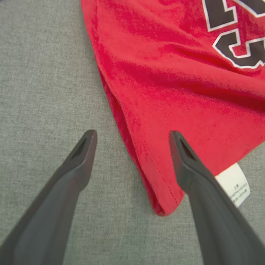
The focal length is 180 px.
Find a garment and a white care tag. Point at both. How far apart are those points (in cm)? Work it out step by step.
Garment: at (202, 92), depth ≈ 16.9 cm
White care tag: at (233, 184), depth ≈ 15.2 cm
Difference in the image plane ≈ 8.4 cm
Depth difference = 16.9 - 15.2 = 1.7 cm
Distance = √(difference in the image plane² + depth difference²) = √(8.4² + 1.7²) = 8.6 cm
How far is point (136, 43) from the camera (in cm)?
17.3
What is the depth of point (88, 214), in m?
0.127
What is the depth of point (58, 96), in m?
0.144
